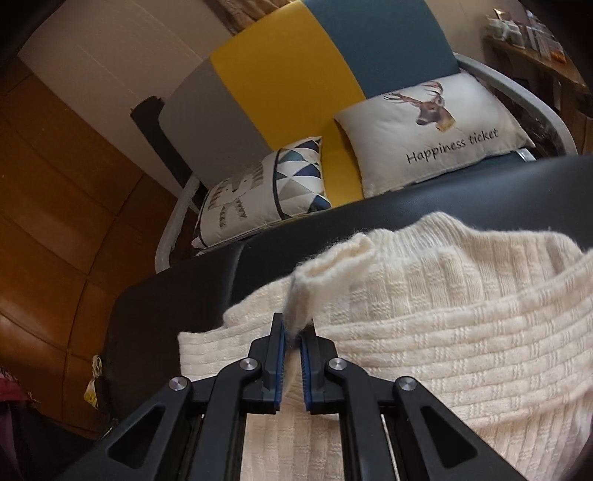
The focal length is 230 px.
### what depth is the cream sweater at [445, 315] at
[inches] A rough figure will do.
7 inches.

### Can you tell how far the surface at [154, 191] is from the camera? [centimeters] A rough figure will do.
127 centimeters.

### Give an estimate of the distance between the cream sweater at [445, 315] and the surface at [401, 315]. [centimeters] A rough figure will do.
4 centimeters.

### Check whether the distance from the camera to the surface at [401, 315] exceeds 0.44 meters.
No.

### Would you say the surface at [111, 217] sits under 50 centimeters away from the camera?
No.

